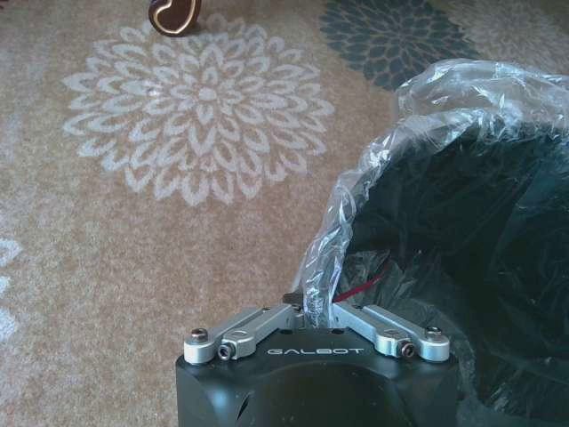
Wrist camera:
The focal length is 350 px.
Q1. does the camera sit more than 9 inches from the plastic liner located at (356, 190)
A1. Nope.

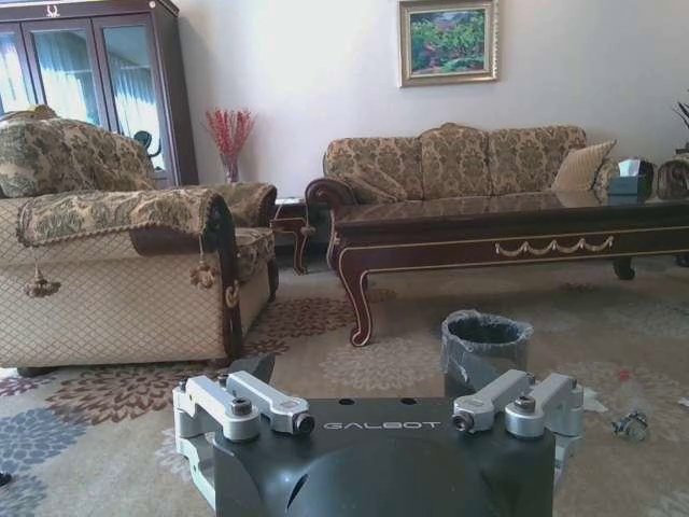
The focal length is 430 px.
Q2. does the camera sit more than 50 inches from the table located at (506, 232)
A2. Yep.

